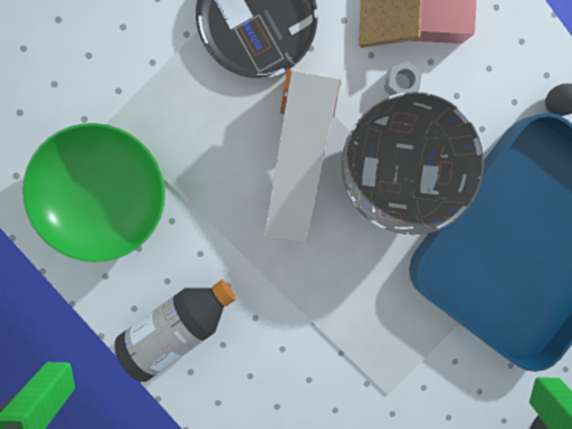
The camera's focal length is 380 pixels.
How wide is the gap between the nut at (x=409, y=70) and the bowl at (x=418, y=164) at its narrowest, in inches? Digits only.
0.9
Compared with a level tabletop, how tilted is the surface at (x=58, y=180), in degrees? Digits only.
36
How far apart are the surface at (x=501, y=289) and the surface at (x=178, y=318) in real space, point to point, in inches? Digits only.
16.2
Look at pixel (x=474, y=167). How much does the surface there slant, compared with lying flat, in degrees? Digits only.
85
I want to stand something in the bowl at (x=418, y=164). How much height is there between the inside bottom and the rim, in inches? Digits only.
2.7
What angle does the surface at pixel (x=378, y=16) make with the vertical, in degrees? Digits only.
61
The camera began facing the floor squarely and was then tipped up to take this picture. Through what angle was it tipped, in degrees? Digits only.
4
